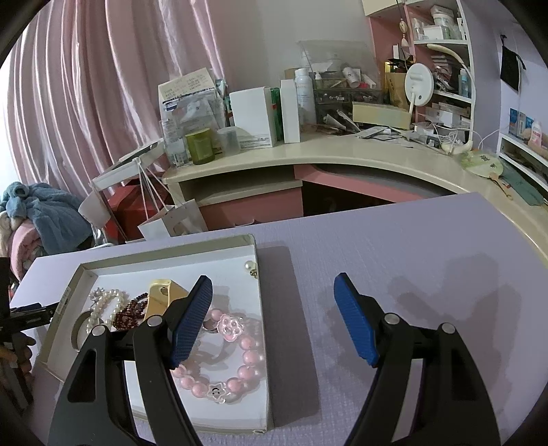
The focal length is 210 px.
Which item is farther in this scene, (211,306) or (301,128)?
(301,128)

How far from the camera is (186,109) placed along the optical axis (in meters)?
0.529

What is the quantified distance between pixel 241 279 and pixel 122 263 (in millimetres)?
179

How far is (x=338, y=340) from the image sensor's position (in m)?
0.146

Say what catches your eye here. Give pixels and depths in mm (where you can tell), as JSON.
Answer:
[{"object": "yellow band", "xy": [160, 292]}, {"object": "cluttered cream desk", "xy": [308, 154], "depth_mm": 528}, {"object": "pink bead bracelet", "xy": [247, 357]}, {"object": "pearl earring", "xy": [248, 266], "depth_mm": 217}]

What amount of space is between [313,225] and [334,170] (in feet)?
1.060

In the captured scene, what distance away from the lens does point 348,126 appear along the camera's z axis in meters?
0.640

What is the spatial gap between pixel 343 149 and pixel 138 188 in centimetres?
70.2

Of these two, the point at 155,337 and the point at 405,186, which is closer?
the point at 155,337

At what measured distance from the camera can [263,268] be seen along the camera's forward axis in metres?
0.224

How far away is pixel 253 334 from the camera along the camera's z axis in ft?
0.516

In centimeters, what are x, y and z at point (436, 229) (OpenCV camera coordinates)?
(21.6, 0.8, 21.9)

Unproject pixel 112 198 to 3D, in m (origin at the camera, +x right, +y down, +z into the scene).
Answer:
(-0.590, -0.091, 0.607)

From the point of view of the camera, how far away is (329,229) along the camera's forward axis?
258 millimetres

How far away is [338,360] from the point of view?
13.2 centimetres

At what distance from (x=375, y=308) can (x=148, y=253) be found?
25.5 cm

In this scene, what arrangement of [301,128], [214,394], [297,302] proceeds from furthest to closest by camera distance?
1. [301,128]
2. [297,302]
3. [214,394]

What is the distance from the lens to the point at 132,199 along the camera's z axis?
0.610m
